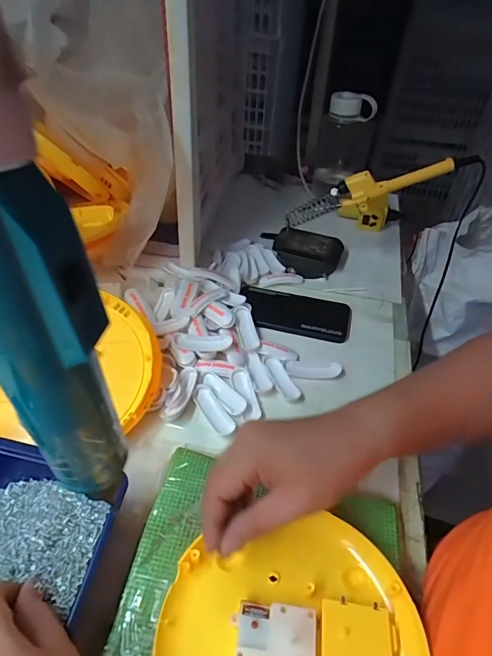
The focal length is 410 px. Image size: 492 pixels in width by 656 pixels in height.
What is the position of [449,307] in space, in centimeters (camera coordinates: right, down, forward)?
(37.0, -3.8, 73.9)

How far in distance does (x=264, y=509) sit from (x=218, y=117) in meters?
0.655

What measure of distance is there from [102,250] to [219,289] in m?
0.177

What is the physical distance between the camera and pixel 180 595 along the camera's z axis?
12.11 inches

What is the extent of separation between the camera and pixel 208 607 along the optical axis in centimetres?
30.7

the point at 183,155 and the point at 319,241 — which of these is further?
the point at 319,241

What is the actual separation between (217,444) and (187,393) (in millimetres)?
68

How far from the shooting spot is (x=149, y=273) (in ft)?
1.974

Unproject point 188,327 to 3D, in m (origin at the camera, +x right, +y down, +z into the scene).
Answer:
(-0.074, -0.001, 0.524)

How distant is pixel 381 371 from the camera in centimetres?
50.8

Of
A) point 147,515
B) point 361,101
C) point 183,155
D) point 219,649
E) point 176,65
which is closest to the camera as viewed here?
point 219,649

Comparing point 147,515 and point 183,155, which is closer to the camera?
point 147,515

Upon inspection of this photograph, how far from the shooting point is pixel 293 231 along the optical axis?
667 mm

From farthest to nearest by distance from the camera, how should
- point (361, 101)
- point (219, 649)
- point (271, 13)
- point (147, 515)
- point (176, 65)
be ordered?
point (271, 13), point (361, 101), point (176, 65), point (147, 515), point (219, 649)

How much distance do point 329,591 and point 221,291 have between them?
36.6 centimetres

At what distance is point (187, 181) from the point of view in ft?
1.713

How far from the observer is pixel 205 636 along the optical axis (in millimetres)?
295

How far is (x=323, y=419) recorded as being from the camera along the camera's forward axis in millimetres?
318

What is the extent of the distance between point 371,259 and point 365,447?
45.3 cm

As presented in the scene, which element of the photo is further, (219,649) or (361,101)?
(361,101)

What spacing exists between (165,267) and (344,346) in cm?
27.9

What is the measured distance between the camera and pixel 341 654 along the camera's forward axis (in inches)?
10.83

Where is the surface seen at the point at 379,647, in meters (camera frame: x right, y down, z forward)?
(0.092, 0.220, 0.279)
